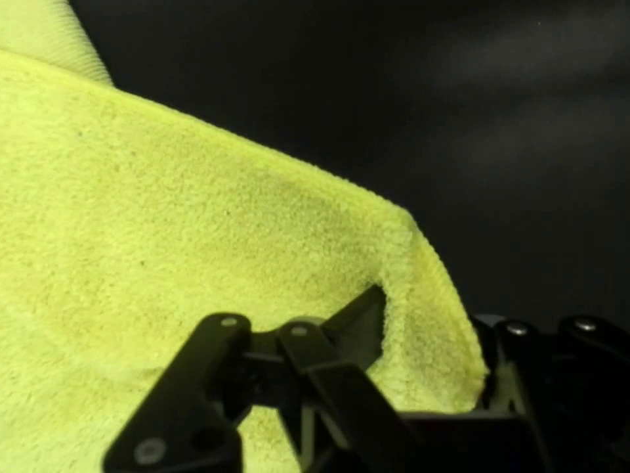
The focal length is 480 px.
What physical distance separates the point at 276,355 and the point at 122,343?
11.8cm

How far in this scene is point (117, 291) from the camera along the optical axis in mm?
204

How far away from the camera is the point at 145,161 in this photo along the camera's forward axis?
7.70 inches

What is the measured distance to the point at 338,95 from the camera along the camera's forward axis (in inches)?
8.57

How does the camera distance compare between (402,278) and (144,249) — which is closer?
(402,278)

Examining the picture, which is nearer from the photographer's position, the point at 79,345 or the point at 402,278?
the point at 402,278

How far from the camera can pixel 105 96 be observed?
193 millimetres

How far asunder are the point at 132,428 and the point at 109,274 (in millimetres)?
128

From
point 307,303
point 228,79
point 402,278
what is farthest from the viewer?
point 228,79

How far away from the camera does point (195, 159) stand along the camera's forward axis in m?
0.19

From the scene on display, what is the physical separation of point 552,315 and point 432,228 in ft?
0.26

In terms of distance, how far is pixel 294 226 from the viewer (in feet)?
0.60

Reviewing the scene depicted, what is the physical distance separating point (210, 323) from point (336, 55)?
0.14 m

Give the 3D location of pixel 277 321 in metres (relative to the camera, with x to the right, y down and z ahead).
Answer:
(-0.015, 0.034, 0.189)

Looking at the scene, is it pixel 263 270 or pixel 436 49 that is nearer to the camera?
pixel 263 270

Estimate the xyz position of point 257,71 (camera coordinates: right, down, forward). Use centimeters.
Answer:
(-2.5, -7.2, 21.1)

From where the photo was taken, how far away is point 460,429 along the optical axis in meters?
0.09

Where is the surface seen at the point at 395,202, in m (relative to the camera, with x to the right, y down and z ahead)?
(0.038, -0.016, 0.229)

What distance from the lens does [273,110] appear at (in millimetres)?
215

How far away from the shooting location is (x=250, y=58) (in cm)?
21.0

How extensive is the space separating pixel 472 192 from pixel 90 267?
17.8 centimetres

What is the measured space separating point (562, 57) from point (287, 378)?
20.7 centimetres

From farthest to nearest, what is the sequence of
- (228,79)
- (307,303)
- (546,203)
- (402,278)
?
(546,203) → (228,79) → (307,303) → (402,278)
